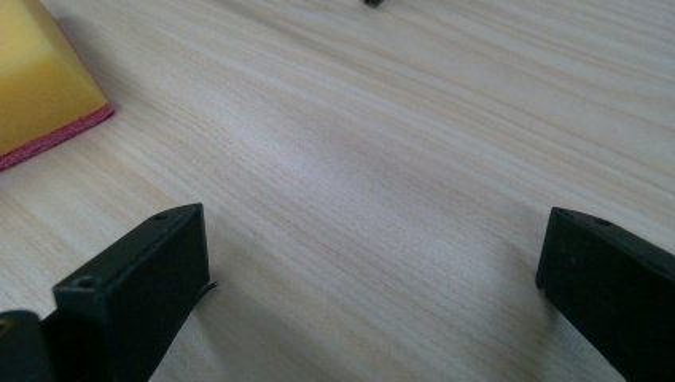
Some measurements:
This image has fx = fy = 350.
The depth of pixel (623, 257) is 63mm.
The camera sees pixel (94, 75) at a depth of 134mm.
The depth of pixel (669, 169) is 113mm.
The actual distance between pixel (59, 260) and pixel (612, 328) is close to 139mm.
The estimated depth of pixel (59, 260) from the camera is 101mm.
